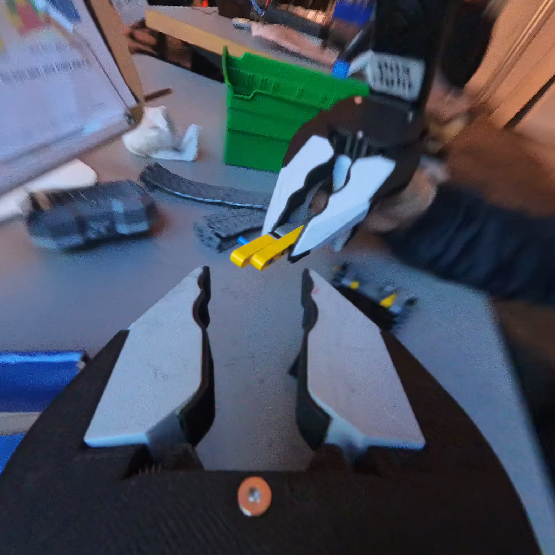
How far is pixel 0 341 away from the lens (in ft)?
0.58

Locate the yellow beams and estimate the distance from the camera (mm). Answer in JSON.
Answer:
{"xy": [263, 249], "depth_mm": 169}

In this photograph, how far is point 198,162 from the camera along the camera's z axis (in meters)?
0.42

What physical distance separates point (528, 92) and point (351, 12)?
4023 mm

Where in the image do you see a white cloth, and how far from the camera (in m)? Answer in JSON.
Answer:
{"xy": [163, 137], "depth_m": 0.384}

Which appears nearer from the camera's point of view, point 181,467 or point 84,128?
point 181,467

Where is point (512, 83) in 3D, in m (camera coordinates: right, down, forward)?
(3.693, -3.051, 5.143)

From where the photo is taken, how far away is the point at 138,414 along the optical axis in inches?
2.46

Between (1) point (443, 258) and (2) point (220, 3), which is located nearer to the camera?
(1) point (443, 258)

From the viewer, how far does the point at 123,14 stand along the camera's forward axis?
8.556 feet

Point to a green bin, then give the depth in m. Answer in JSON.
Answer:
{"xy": [266, 111], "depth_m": 0.386}

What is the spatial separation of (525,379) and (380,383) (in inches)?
17.67

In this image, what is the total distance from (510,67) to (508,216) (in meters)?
6.87

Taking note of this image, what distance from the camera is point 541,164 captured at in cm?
395.7

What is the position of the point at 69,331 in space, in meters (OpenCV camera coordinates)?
(-0.155, 0.041, 0.196)

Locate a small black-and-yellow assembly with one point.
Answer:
(377, 295)

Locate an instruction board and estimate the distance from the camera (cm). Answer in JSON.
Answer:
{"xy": [9, 67], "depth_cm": 20.1}

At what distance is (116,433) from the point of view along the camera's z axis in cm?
5.8

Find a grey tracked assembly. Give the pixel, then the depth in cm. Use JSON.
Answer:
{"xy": [90, 210], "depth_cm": 23.2}

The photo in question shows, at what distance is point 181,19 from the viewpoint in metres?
0.68

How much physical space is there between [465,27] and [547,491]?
6.857ft

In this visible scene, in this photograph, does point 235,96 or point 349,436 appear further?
point 235,96

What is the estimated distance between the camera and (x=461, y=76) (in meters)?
2.01
